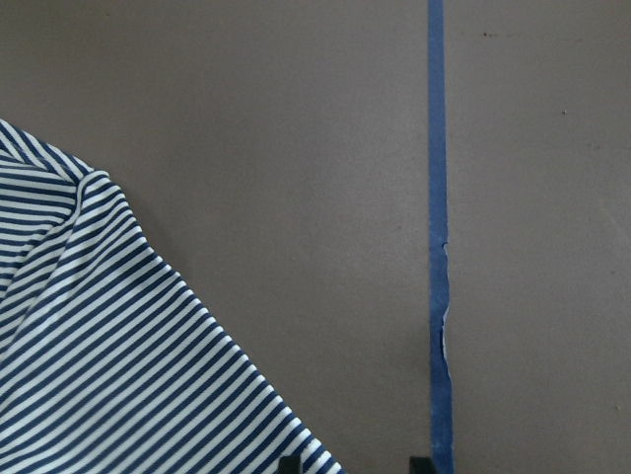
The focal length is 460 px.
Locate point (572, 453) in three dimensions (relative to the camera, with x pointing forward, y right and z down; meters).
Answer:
(0.202, 0.114, 0.097)

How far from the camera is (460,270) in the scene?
234 millimetres

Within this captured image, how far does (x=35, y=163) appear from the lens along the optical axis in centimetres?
25.1

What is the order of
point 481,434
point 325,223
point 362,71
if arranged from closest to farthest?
point 481,434, point 325,223, point 362,71

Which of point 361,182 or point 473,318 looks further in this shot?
point 361,182

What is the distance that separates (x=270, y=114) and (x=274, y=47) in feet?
0.17

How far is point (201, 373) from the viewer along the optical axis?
0.21 m

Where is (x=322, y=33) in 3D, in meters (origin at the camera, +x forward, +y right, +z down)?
(0.294, 0.004, -0.131)

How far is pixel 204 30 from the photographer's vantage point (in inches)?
11.64

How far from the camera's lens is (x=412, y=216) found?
0.805 feet

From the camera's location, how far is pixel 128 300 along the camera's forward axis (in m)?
0.22

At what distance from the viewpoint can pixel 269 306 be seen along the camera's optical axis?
8.94 inches

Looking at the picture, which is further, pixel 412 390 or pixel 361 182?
pixel 361 182

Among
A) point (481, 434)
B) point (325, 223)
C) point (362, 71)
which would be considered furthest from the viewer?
point (362, 71)

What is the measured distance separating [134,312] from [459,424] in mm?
160

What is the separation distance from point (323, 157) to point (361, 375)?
12.0cm

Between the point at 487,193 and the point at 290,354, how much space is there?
137 millimetres

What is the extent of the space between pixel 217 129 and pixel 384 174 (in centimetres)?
10.0

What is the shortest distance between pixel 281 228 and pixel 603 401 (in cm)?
17.5

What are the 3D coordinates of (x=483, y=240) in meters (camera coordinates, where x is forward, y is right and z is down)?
(0.240, 0.088, 0.003)

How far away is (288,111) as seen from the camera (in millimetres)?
271

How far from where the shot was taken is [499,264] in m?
0.23

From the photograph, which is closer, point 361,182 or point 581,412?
point 581,412
